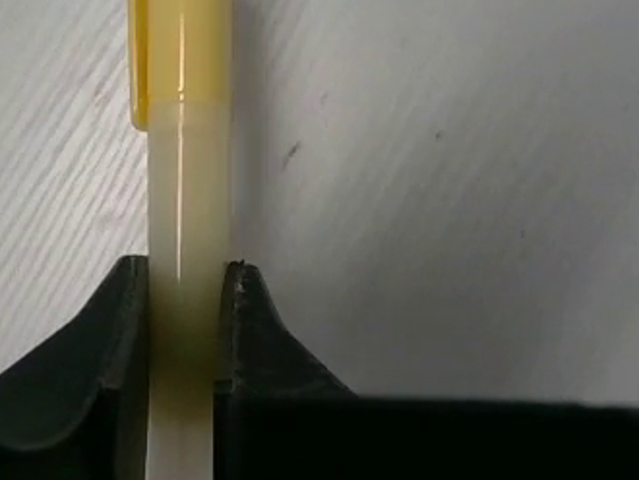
1. Depth to the spot at (136, 451), please. Answer in a sentence.
The distance between the camera and the spot at (136, 451) comes out to 10.5 cm.
2. How far is the spot at (136, 451) from the spot at (264, 70)? Answer in a sentence.
distance from the spot at (136, 451) to the spot at (264, 70) is roughly 11.1 cm
3. How far back from the lens is the spot at (384, 318)? Answer in a sentence.
The camera is separated from the spot at (384, 318) by 19.7 cm.
4. What is the depth value of the spot at (361, 173)? Tell me briefly.
The spot at (361, 173) is at a depth of 19.3 cm.
5. The spot at (504, 291) and the spot at (384, 318): distance? Answer in a sentence.
A straight line from the spot at (504, 291) to the spot at (384, 318) would be 3.0 cm long.
6. Estimate the camera's range to the spot at (264, 70). Answer in a sentence.
The distance from the camera to the spot at (264, 70) is 18.9 cm.
7. Find which of the spot at (283, 331) and the spot at (47, 264) lies farther from the camera. Answer in a sentence.
Of the spot at (283, 331) and the spot at (47, 264), the one sitting further away is the spot at (47, 264).
